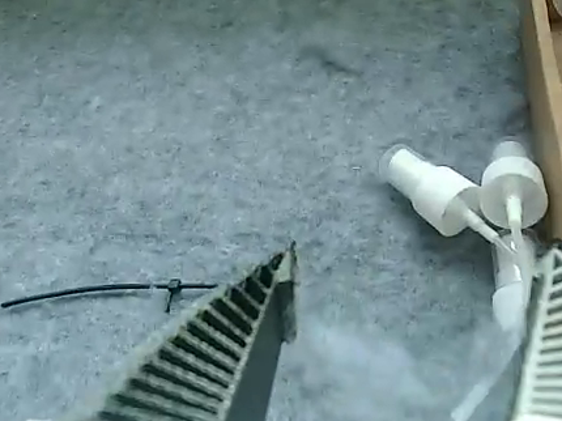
Guess how far the spot at pixel (x=3, y=127) is from the lens. Use a full sentence.
The spot at pixel (x=3, y=127) lies at roughly 12.7 inches from the camera.
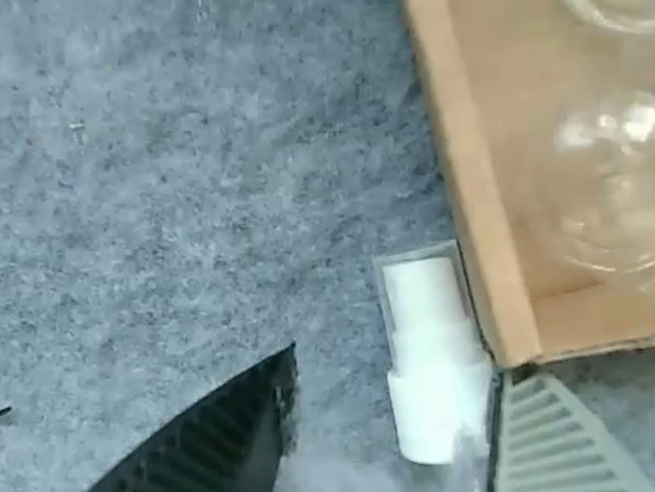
Guess how far the spot at pixel (x=50, y=96) is from the lens. Use a full sentence.
The spot at pixel (x=50, y=96) lies at roughly 5.9 inches from the camera.
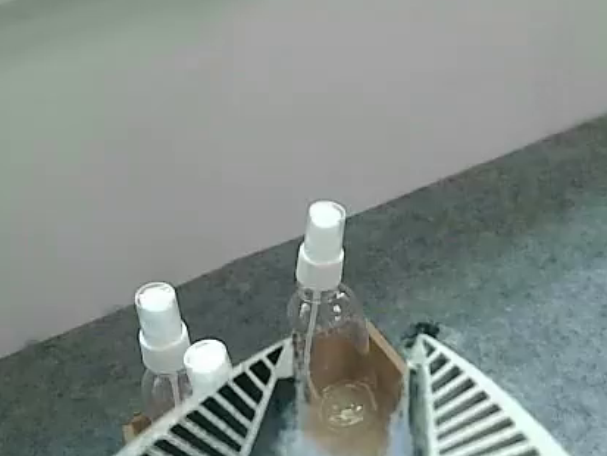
Guess how far the pale wall at (x=215, y=97) is from the lens. Use a full sentence.
The pale wall at (x=215, y=97) lies at roughly 18.7 inches from the camera.
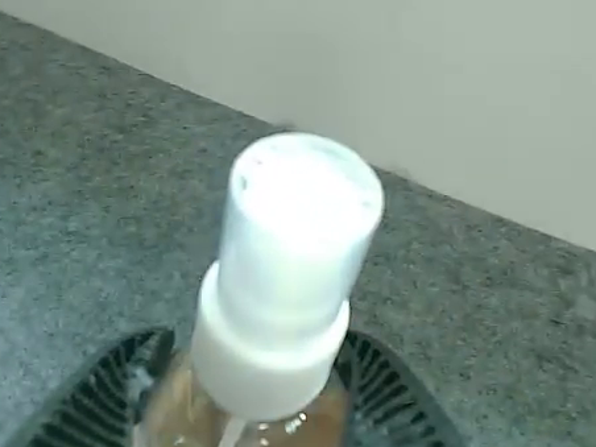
Guess how far the spot at pixel (x=205, y=183) is from the lens. Use a full sentence.
The spot at pixel (x=205, y=183) lies at roughly 11.2 inches from the camera.
